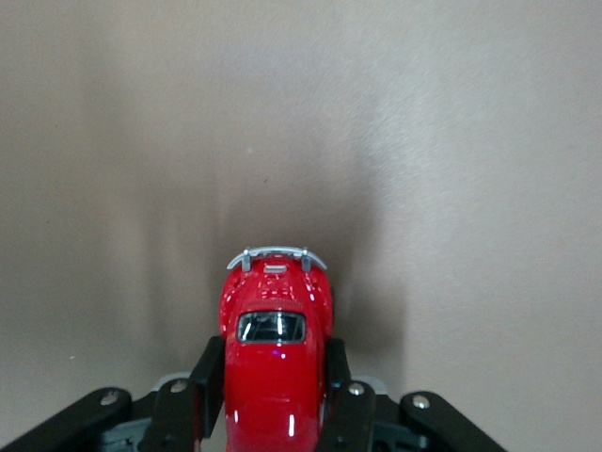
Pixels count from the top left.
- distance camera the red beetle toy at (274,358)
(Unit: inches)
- 4.9in
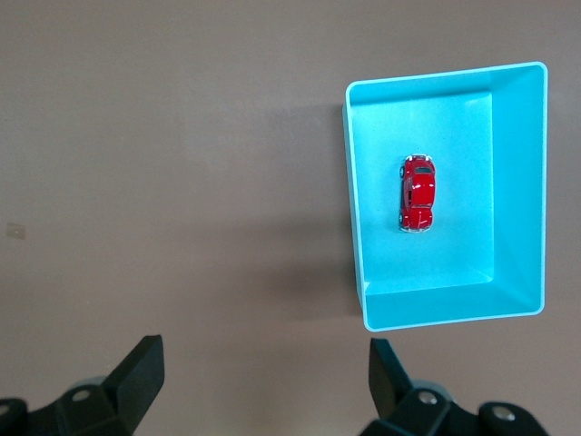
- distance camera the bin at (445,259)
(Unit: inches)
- 21.7in
